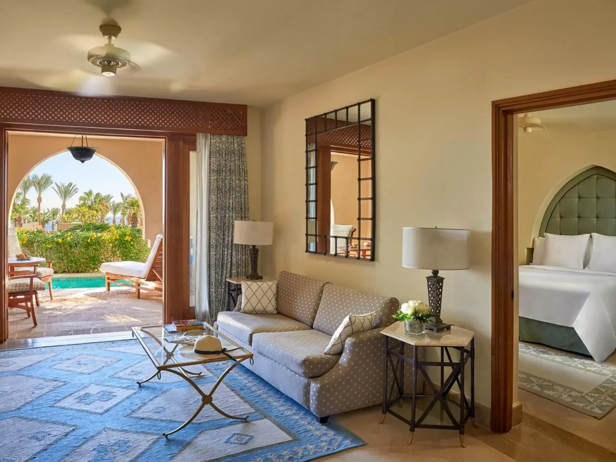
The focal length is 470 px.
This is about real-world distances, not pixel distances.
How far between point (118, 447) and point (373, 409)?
1.70 metres

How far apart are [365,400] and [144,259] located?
9.62 meters

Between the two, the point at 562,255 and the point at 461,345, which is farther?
the point at 562,255

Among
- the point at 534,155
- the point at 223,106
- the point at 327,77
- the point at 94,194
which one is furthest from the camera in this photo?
the point at 94,194

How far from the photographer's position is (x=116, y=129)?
5.23 metres

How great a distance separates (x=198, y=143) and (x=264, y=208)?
1.14 meters

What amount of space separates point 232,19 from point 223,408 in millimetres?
2698

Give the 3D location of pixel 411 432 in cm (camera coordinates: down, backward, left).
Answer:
(125, -294, -64)

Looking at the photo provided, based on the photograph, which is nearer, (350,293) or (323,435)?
(323,435)

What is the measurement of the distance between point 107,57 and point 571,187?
623cm

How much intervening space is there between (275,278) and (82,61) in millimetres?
2964

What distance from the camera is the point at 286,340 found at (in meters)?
3.68

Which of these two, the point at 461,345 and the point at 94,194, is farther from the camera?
the point at 94,194

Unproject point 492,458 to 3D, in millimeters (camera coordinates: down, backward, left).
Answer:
(1312, -2717, -1064)

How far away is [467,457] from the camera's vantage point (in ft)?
8.92

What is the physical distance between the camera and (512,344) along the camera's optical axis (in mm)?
3194

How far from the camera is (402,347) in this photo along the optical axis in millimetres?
3245

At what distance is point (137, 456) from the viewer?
8.67 feet

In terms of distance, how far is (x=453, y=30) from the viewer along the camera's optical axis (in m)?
3.35

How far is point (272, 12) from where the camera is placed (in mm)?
3083

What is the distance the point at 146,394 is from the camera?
358 cm

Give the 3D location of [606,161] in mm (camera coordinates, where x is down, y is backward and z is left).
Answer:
(-927, -6334, -3999)

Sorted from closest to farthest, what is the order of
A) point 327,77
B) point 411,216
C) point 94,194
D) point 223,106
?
point 411,216 < point 327,77 < point 223,106 < point 94,194
